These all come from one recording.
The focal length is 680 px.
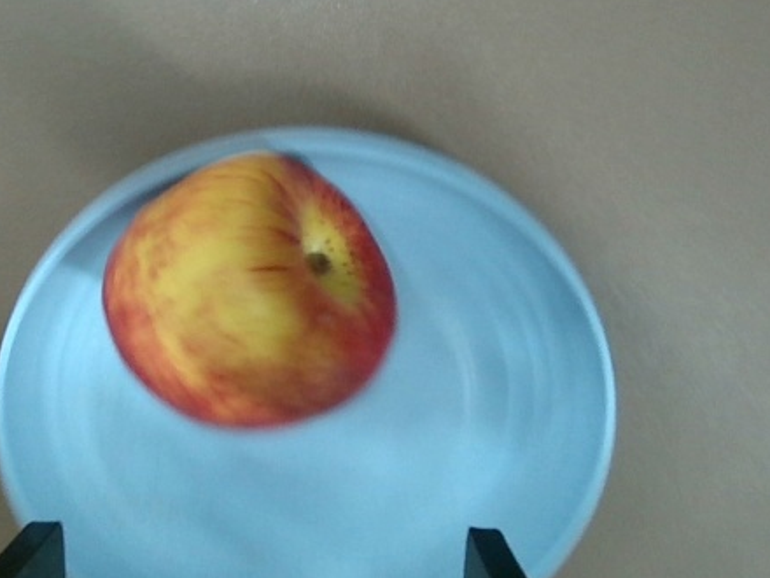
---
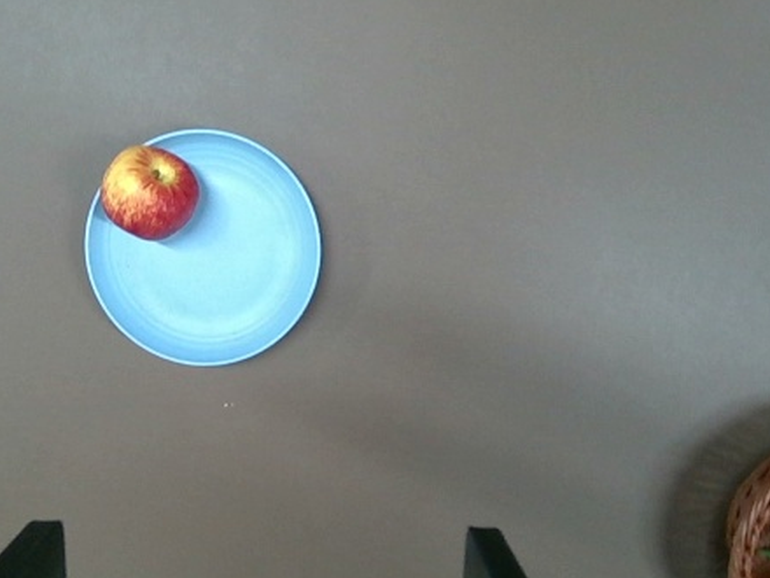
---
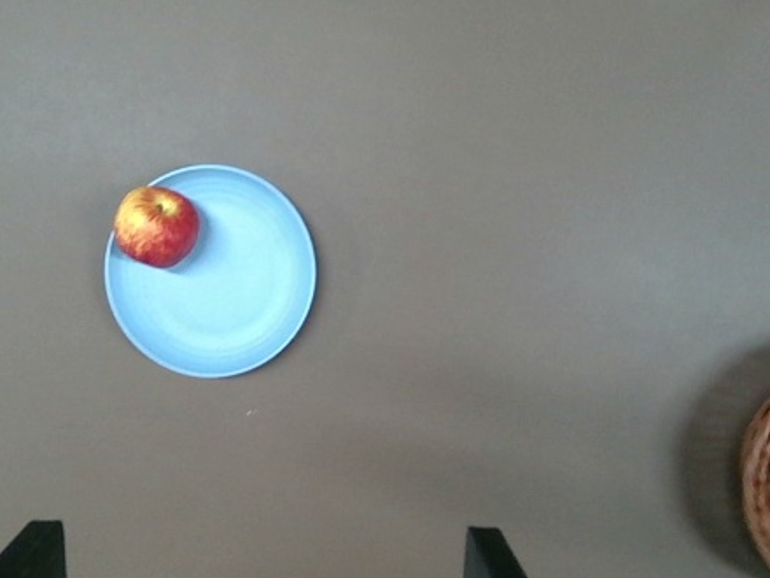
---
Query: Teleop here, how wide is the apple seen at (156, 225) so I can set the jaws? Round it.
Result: About 3 in.
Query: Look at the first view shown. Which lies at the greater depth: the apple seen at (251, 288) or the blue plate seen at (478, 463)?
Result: Probably the blue plate.
